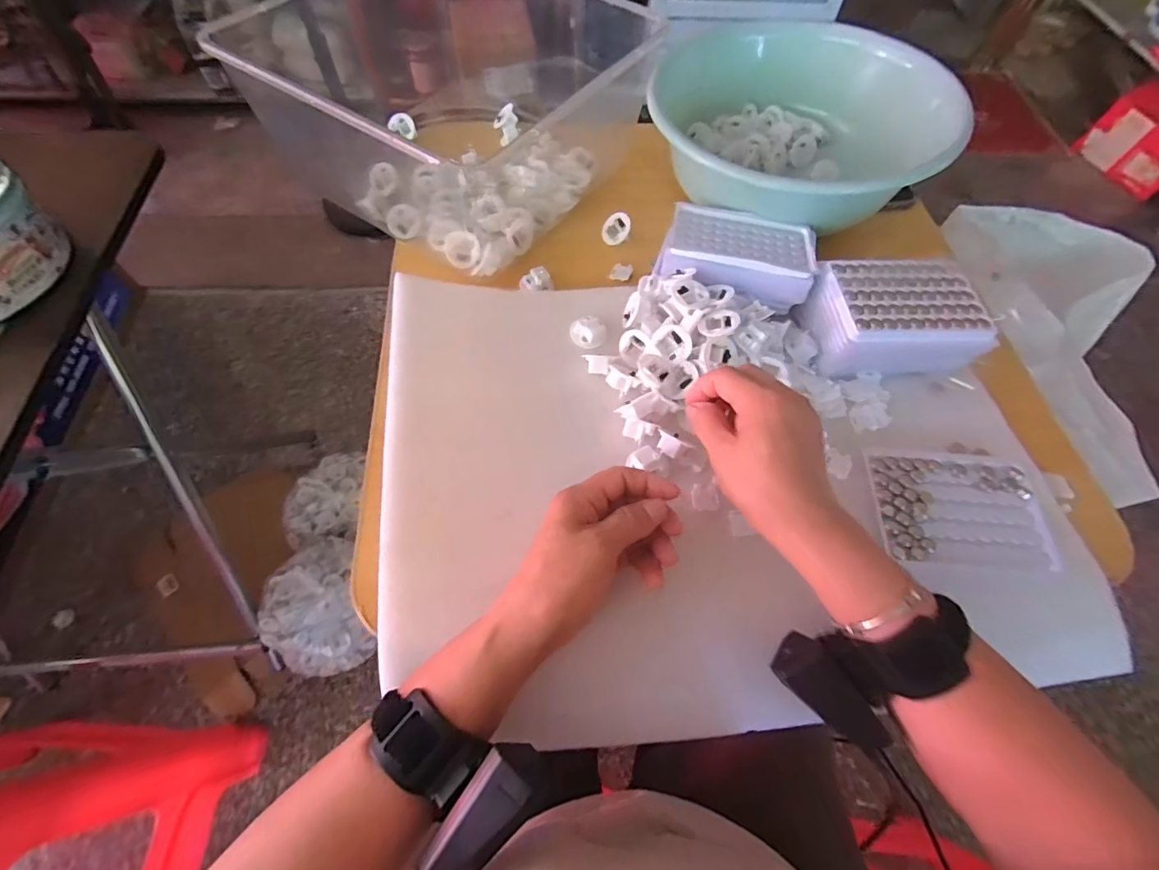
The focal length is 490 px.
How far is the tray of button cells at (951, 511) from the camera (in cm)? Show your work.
Edge pixels: (866, 453), (1060, 567)
Physical span: about 17.2 cm
Span in the image = sqrt((1060 - 866)^2 + (567 - 453)^2) = 225 px
Depth = focal length * physical span / span in the image = 490 * 17.2 / 225 = 37.5 cm
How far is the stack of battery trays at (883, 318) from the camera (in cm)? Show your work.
Edge pixels: (794, 318), (988, 310)
Physical span: about 16.8 cm
Span in the image = sqrt((988 - 794)^2 + (318 - 310)^2) = 194 px
Depth = focal length * physical span / span in the image = 490 * 16.8 / 194 = 42.4 cm
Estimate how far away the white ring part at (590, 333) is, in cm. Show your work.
Edge pixels: (569, 333), (606, 333)
Physical span: about 3.3 cm
Span in the image = 606 - 569 = 37 px
Depth = focal length * physical span / span in the image = 490 * 3.3 / 37 = 43.7 cm
